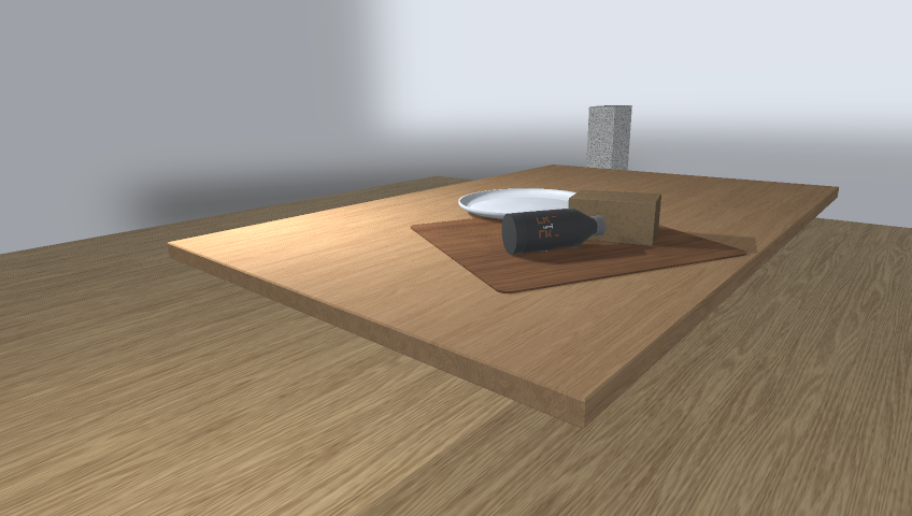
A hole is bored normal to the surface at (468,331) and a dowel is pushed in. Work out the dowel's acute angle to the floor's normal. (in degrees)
0
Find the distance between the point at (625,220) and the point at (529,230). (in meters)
0.17
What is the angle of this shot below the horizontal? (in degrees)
17
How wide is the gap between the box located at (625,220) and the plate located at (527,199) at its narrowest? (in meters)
0.04
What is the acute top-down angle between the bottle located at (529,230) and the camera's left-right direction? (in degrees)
16
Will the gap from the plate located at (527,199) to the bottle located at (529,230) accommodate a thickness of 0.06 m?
Yes.
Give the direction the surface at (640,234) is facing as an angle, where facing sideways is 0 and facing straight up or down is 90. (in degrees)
0
